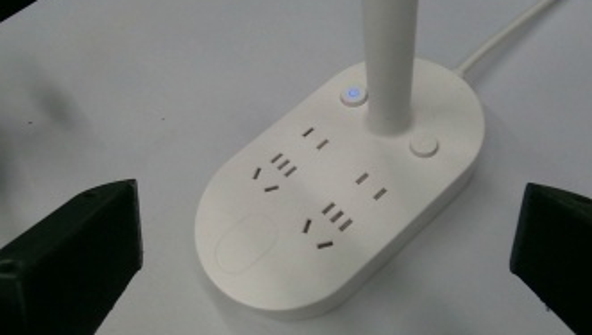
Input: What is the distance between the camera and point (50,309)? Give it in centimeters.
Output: It's roughly 6.1 cm from the lens.
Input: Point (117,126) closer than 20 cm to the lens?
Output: No
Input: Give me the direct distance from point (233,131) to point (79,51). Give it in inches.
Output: Approximately 8.2 in.
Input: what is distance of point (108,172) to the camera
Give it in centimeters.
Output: Estimated at 28.6 cm.
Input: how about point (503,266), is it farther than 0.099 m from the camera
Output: Yes
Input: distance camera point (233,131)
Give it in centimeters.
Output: Approximately 27.9 cm.
